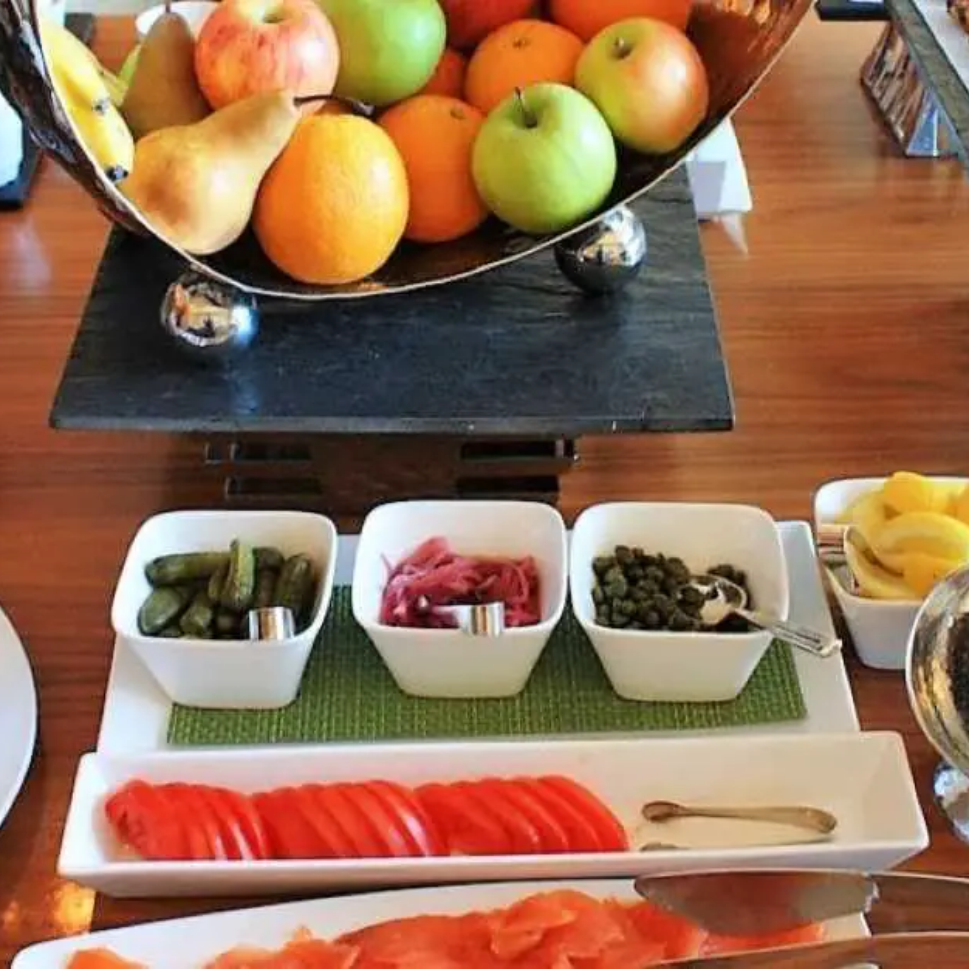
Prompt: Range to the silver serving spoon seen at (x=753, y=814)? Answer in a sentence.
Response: The silver serving spoon seen at (x=753, y=814) is at a depth of 98.7 cm.

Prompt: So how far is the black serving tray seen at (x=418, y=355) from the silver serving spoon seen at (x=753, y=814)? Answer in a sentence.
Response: In the real scene, the black serving tray seen at (x=418, y=355) and the silver serving spoon seen at (x=753, y=814) are separated by 29.1 cm, point to point.

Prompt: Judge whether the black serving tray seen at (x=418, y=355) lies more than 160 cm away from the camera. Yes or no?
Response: no

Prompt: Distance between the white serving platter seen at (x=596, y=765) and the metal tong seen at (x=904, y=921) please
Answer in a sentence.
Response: The 3D distance between the white serving platter seen at (x=596, y=765) and the metal tong seen at (x=904, y=921) comes to 15.6 cm.

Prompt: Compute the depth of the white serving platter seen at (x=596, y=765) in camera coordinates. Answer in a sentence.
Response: In this image, the depth of the white serving platter seen at (x=596, y=765) is roughly 98.8 cm.

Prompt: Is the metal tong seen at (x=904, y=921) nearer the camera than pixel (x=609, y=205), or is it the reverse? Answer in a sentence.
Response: Between pixel (x=609, y=205) and the metal tong seen at (x=904, y=921), the nearer to the camera turns out to be the metal tong seen at (x=904, y=921).

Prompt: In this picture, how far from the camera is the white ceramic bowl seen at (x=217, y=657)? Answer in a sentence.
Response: The range from the camera to the white ceramic bowl seen at (x=217, y=657) is 100.0 cm.

